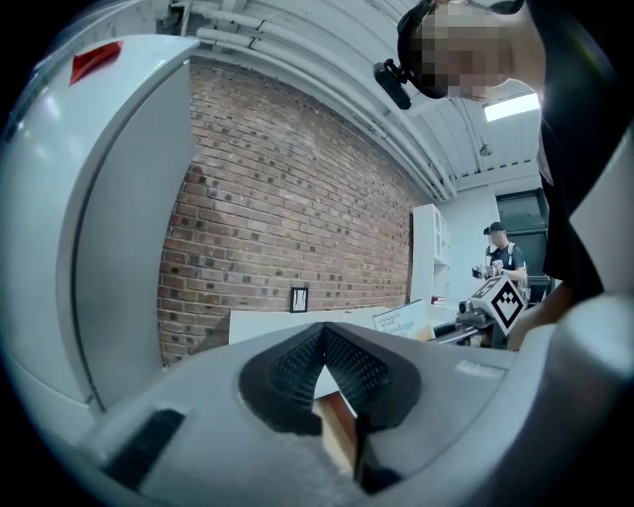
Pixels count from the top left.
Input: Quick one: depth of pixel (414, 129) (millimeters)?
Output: approx. 1153 millimeters
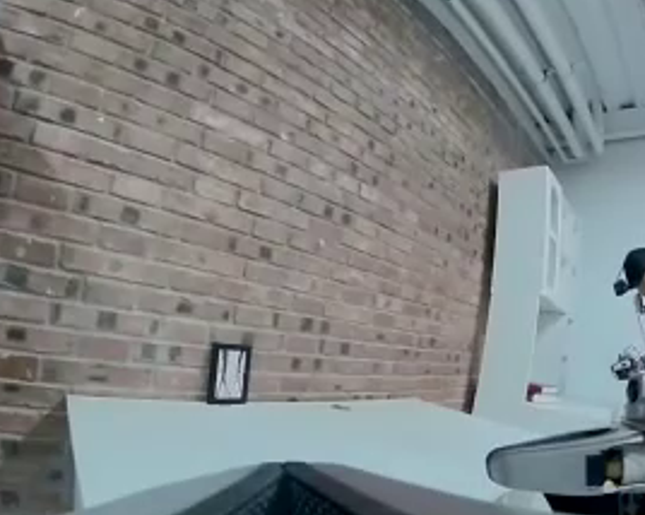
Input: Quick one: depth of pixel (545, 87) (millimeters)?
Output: approx. 1984 millimeters
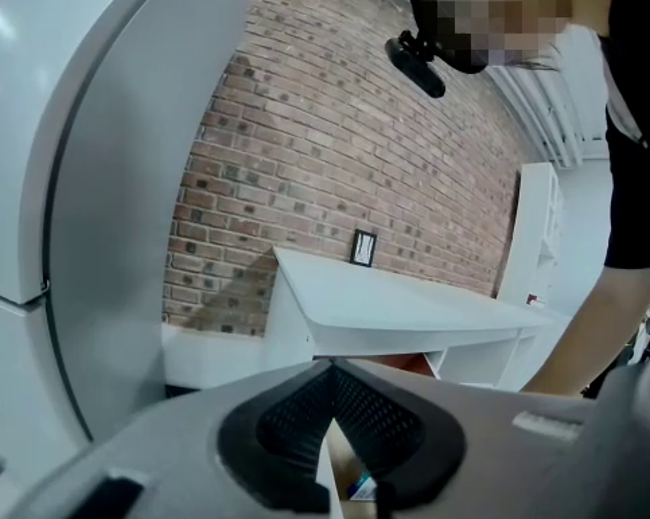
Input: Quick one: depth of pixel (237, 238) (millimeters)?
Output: approx. 716 millimeters
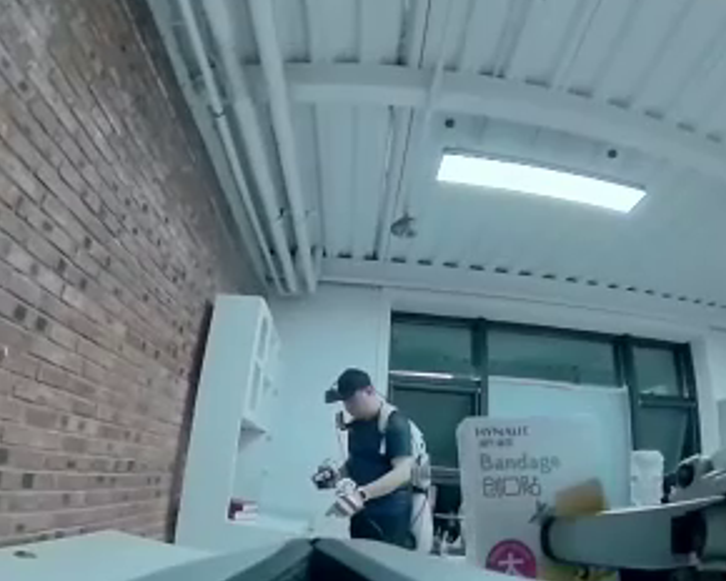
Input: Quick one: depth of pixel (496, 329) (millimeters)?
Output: approx. 3741 millimeters
